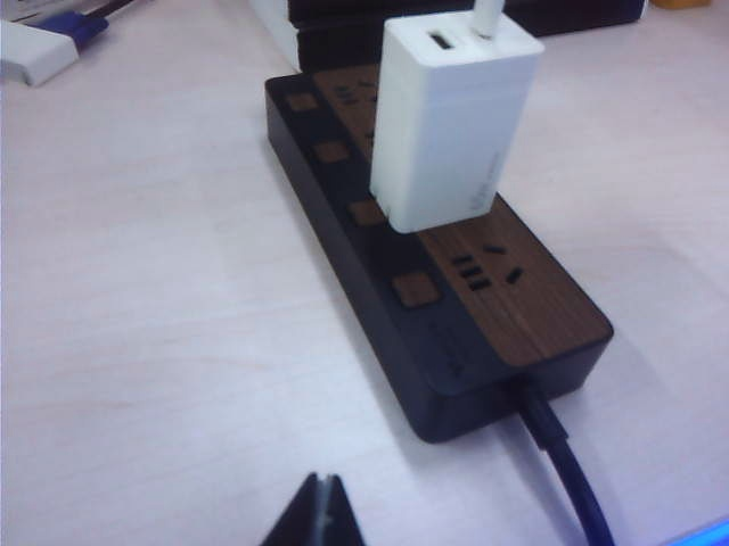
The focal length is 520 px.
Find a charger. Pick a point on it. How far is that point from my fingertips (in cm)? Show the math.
Where the fingertips would meet: at (323, 481), depth ≈ 9.5 cm
Charger: at (450, 126), depth ≈ 16.8 cm
Forward = object depth - fingertip depth = 16.8 - 9.5 = 7.3 cm
Right of the fingertips ≈ 3.4 cm
Down from the fingertips ≈ -8.6 cm
Straight-line distance = sqrt(forward^2 + right^2 + down^2) = sqrt(7.3^2 + 3.4^2 + (-8.6)^2) = 11.8 cm
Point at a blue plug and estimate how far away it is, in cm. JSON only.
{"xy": [78, 26], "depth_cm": 33.1}
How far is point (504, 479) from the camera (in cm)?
17.1
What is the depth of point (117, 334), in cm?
19.8
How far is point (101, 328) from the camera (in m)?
0.200
